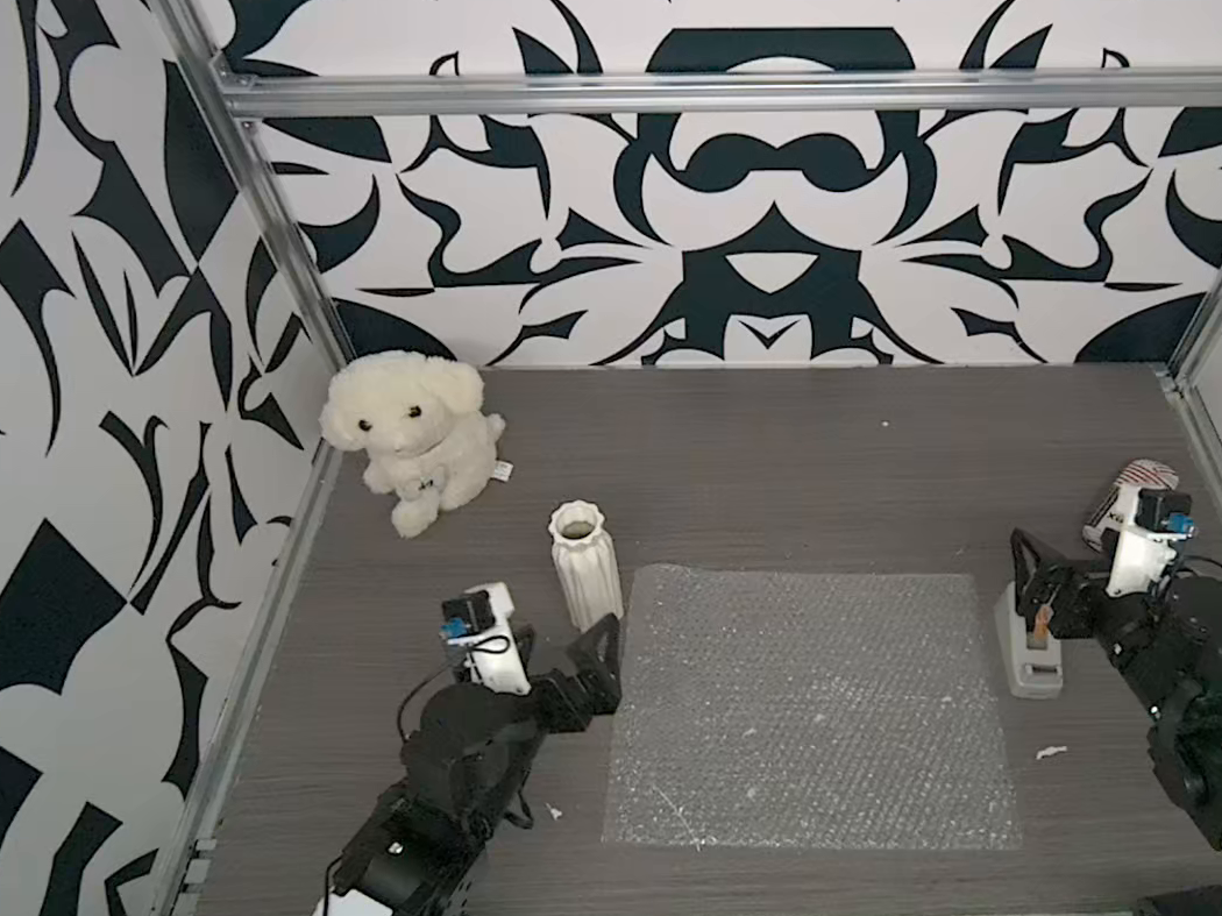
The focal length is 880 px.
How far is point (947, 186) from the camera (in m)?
1.067
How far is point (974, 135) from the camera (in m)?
1.004
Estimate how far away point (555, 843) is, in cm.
84.4
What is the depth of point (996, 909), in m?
0.806
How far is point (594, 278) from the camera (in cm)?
115.5
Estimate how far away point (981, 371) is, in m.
1.267
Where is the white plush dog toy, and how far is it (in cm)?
(421, 428), 94.9 cm
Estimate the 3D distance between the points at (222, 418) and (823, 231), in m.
0.734
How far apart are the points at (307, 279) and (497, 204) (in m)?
0.270
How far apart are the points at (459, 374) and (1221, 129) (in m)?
0.906
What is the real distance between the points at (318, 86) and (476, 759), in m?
0.754
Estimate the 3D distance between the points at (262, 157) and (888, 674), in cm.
91.2
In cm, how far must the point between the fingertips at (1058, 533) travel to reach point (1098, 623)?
11.5
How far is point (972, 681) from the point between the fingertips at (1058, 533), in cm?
21.5
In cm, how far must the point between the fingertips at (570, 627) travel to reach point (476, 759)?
21.6
